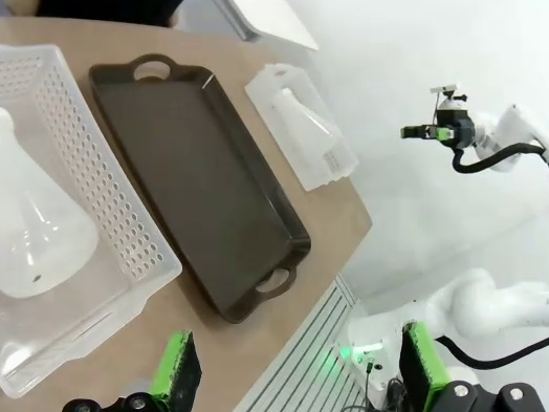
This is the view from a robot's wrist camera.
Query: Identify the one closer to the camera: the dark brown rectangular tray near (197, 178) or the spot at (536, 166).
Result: dark brown rectangular tray near (197, 178)
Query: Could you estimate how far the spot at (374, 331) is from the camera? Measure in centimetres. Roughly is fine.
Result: 92
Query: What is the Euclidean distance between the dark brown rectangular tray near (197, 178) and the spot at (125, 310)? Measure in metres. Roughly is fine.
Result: 0.29
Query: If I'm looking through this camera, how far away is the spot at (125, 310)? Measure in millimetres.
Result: 295
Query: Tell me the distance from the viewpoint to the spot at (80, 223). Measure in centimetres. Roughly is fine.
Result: 29
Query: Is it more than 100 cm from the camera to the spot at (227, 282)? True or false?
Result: False.
